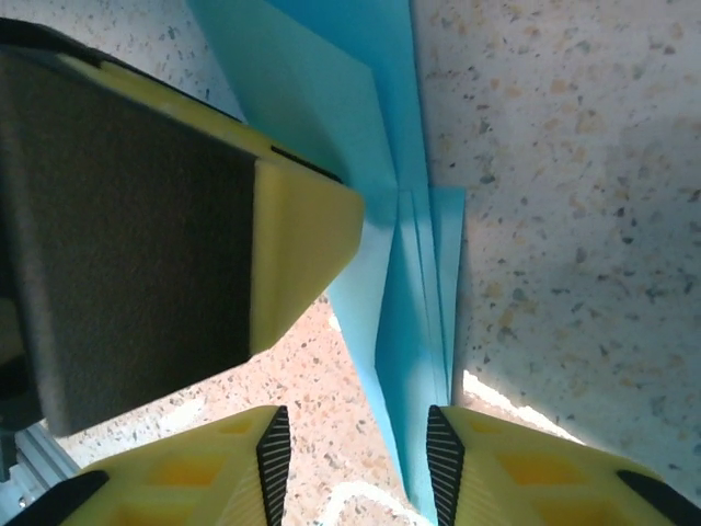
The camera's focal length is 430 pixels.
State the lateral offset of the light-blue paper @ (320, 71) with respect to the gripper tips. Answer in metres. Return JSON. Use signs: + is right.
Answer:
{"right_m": -0.010}
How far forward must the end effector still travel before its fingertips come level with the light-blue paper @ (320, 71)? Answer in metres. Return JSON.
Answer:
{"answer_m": 0.050}
